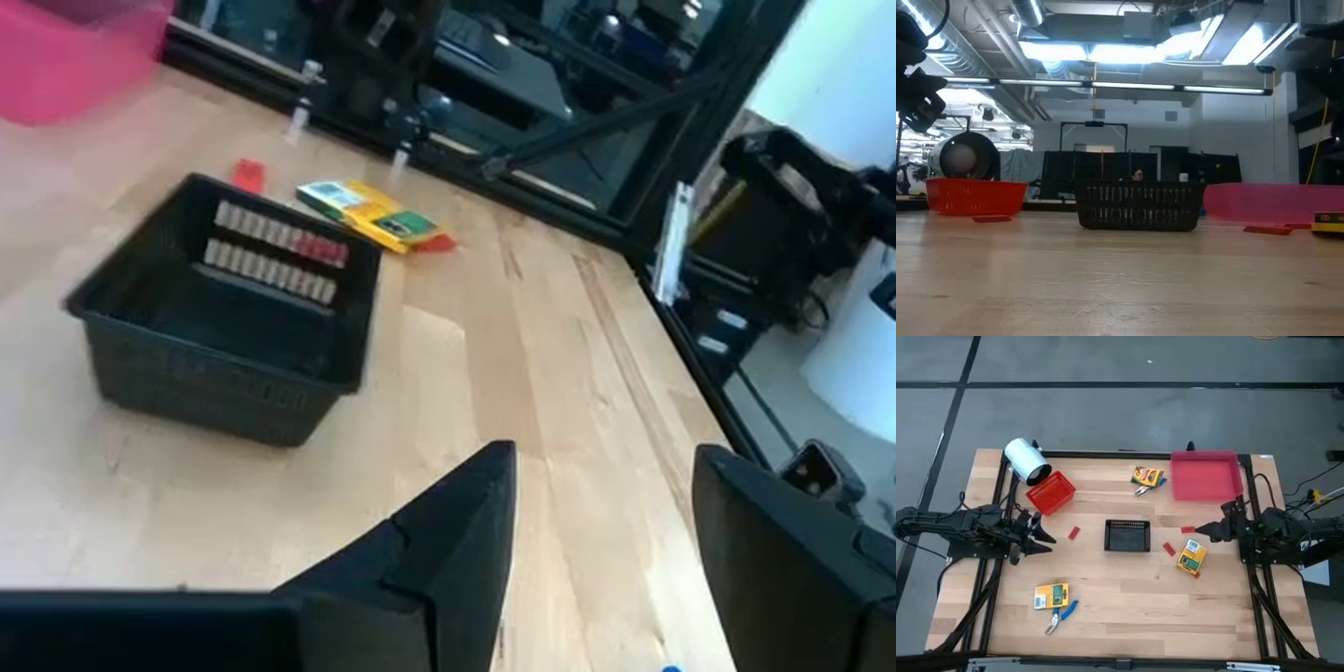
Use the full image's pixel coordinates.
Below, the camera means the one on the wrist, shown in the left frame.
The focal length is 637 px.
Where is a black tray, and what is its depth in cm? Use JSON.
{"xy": [224, 312], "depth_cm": 36.0}
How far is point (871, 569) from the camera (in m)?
0.064
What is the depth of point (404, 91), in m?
0.676
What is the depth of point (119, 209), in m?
0.396
